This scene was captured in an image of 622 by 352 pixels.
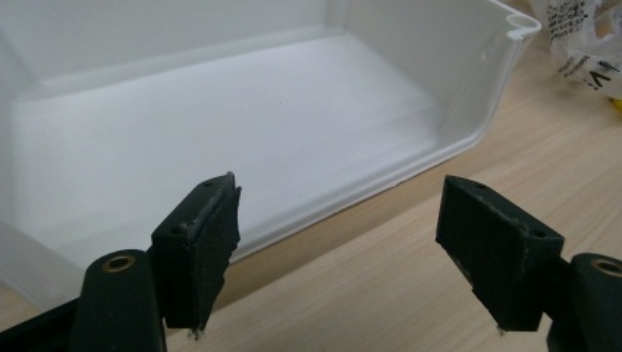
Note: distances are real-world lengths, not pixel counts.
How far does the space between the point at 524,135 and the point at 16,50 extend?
1.206ft

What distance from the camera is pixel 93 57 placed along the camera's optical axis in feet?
0.788

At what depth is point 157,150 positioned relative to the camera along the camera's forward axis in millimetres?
203

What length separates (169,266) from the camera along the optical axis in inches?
2.68

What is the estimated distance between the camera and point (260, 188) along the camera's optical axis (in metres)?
0.192

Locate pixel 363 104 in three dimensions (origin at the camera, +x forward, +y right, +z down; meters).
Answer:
(0.248, 0.040, -0.056)

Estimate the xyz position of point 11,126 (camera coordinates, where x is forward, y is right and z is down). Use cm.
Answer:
(19.6, -18.6, -3.1)

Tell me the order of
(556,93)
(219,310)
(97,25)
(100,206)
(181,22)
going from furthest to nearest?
(556,93) > (181,22) > (97,25) > (100,206) > (219,310)

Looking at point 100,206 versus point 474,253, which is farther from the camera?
point 100,206

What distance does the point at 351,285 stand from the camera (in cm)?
16.0

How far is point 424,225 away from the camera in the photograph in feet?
0.611

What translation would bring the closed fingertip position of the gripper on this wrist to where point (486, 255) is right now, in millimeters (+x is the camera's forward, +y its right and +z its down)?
(-32, 35, 13)

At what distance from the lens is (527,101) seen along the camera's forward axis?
10.75 inches

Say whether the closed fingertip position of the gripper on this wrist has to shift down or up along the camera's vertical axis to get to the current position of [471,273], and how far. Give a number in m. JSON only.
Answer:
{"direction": "down", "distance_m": 0.019}

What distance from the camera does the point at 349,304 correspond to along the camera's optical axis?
154 mm

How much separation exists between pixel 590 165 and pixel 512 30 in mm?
127

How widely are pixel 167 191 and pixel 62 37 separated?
0.480 ft

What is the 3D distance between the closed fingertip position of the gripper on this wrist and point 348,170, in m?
0.094

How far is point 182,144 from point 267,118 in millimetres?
61

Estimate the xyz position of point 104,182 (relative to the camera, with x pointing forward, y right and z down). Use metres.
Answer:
(0.183, -0.120, 0.004)

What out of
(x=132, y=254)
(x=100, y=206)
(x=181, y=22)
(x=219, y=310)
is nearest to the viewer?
(x=132, y=254)

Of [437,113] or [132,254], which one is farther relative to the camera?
[437,113]

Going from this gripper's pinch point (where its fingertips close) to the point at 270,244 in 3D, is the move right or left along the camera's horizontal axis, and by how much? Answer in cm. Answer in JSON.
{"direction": "left", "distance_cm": 3.0}

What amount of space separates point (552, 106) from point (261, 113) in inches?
9.72

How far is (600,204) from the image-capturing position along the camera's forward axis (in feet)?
0.680

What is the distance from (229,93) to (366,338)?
0.191m

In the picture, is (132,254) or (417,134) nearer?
(132,254)
